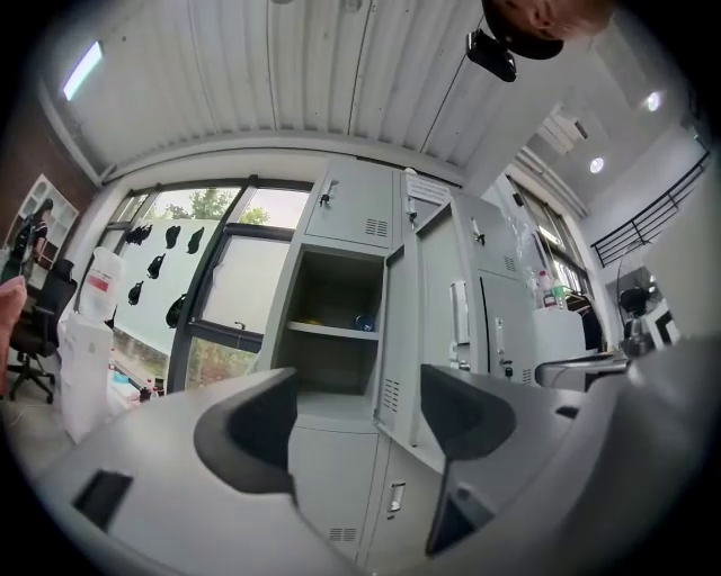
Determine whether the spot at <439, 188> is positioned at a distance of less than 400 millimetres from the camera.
nope
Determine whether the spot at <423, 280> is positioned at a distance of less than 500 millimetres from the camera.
yep
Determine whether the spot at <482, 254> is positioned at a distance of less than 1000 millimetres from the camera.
yep
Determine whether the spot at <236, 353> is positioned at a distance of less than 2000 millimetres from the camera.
yep
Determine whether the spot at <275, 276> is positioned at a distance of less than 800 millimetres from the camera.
nope
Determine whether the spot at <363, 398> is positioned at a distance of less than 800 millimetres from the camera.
yep
